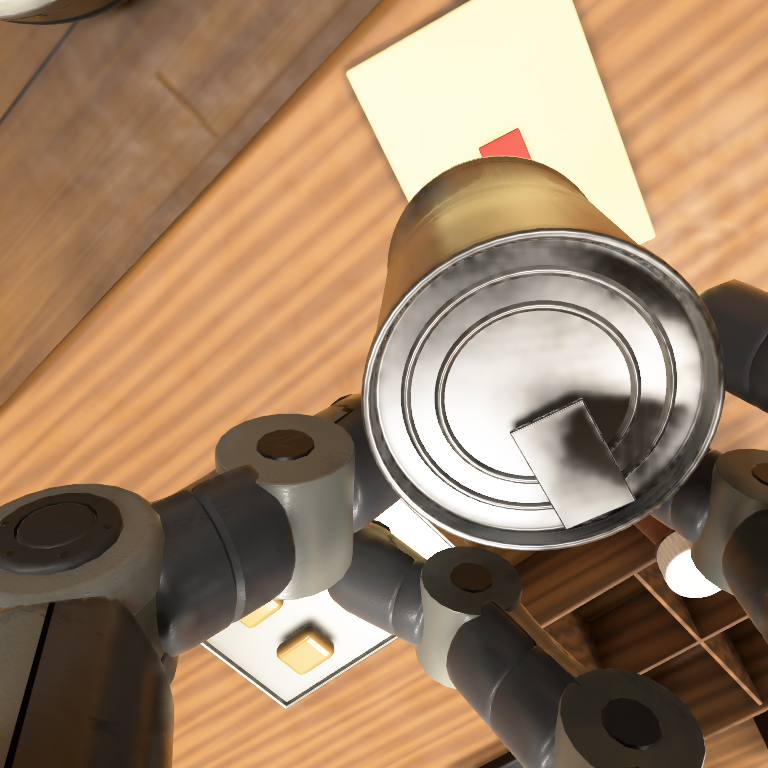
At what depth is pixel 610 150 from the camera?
38.5 centimetres

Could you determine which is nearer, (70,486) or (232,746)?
(70,486)

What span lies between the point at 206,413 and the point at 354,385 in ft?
0.35

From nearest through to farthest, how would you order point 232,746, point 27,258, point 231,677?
point 231,677 < point 232,746 < point 27,258

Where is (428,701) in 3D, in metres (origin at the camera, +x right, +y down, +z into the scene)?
(0.038, 0.269, 0.592)

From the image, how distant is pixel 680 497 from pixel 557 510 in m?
0.03

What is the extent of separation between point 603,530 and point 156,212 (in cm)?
125.7

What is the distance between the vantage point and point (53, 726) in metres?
0.07

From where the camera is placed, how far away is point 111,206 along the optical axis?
125.5cm

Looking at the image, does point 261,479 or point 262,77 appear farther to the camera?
point 262,77

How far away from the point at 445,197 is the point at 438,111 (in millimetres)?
246

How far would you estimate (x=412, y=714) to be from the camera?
601mm

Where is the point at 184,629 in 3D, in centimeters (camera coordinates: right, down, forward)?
(-3.0, 3.7, 10.7)

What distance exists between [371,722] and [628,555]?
298 mm

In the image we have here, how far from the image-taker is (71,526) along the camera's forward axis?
10.0 centimetres

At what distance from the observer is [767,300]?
12.9cm

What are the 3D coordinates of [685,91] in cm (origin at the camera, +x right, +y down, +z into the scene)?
(16.3, -15.8, 37.7)

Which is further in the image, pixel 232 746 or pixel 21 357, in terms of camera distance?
pixel 21 357

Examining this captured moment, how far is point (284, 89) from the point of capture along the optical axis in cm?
115.2

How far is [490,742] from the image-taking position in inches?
24.02

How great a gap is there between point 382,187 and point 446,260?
12.35 inches

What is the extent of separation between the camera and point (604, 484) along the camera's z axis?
0.418ft

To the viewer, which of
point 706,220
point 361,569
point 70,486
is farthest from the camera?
point 706,220
